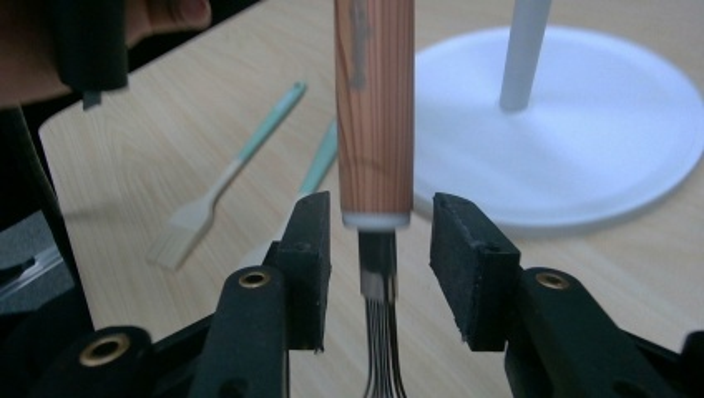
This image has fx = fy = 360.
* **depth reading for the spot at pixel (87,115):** 407 mm.
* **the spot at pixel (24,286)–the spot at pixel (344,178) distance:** 1575 mm.
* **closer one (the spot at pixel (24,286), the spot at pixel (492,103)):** The spot at pixel (492,103).
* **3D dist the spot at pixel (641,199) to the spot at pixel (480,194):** 79 mm.
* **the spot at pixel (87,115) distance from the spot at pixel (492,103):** 429 mm.
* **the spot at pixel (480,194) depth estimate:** 211 mm.
